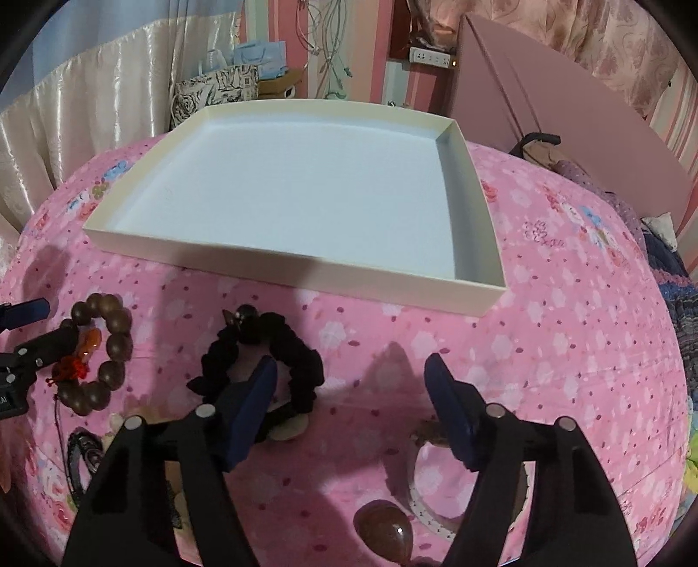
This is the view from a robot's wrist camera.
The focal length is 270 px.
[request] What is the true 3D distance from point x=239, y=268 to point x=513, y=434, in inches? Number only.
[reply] 6.2
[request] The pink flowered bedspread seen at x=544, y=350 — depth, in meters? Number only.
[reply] 0.141
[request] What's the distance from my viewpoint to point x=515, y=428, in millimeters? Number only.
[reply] 60
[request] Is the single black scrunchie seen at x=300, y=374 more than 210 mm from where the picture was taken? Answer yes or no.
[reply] No.
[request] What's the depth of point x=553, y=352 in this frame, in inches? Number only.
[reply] 5.5
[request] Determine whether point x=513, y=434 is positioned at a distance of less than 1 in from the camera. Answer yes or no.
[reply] No.
